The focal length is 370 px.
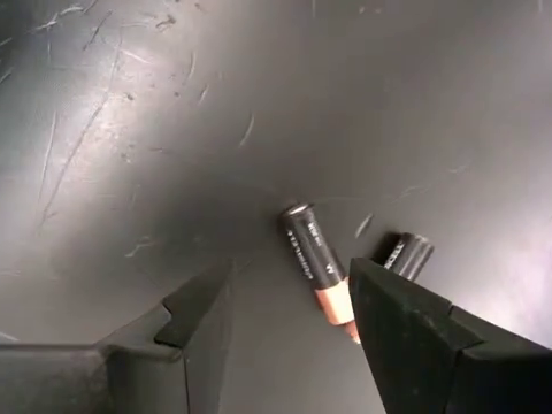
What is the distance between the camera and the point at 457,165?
0.164m

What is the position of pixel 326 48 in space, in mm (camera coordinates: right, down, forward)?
(19, -60, 142)

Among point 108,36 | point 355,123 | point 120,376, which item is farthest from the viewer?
point 355,123

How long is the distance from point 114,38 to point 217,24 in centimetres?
3.6

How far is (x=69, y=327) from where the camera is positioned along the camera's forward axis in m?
0.134

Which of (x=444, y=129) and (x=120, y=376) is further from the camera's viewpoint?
(x=444, y=129)

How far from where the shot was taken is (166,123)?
132 millimetres

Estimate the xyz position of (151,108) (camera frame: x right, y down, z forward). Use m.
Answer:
(-0.044, -0.035, 0.130)

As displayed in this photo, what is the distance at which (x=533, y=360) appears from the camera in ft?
0.145

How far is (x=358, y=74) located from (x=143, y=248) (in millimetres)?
106

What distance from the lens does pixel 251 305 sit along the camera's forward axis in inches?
5.92

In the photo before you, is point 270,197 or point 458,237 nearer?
point 270,197

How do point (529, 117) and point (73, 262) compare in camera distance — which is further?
point (529, 117)

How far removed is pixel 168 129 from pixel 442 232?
0.124 metres

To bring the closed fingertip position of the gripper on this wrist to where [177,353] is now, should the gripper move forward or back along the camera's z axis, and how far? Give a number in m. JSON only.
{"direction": "back", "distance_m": 0.054}

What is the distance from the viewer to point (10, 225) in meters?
0.124

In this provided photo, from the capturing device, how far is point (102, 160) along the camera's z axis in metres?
0.128

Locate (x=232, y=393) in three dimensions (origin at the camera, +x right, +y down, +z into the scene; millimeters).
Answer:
(-18, 79, 155)

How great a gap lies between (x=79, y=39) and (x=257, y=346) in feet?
0.433

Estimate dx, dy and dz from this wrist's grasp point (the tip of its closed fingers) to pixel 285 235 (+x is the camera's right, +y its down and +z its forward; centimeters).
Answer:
(-0.1, -0.9, 3.9)

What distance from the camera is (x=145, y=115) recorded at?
130 millimetres

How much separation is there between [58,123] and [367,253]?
12.8 centimetres

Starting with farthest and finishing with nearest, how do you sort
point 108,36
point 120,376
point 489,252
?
point 489,252 → point 108,36 → point 120,376

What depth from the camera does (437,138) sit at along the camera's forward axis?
160mm

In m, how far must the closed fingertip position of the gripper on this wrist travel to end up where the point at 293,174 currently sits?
0.049

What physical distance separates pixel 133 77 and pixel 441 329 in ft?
0.391

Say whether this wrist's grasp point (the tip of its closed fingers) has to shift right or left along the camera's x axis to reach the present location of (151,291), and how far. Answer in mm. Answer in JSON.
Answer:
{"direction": "left", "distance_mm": 52}
